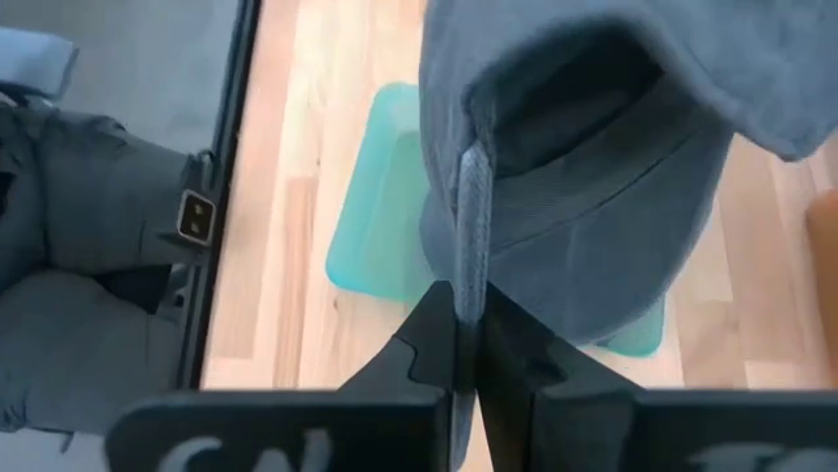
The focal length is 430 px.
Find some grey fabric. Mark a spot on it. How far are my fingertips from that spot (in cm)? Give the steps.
Where the fingertips would meet: at (457, 307), depth ~ 10.9 cm
Grey fabric: at (88, 352), depth ~ 62.3 cm
Forward = object depth - fingertip depth = 62.3 - 10.9 = 51.4 cm
Right of the fingertips ~ -49.8 cm
Down from the fingertips ~ 15.6 cm
Straight-line distance = sqrt(forward**2 + right**2 + down**2) = sqrt(51.4**2 + (-49.8)**2 + 15.6**2) = 73.2 cm
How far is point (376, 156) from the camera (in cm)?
43.2
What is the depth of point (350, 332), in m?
0.39
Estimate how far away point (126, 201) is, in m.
0.67
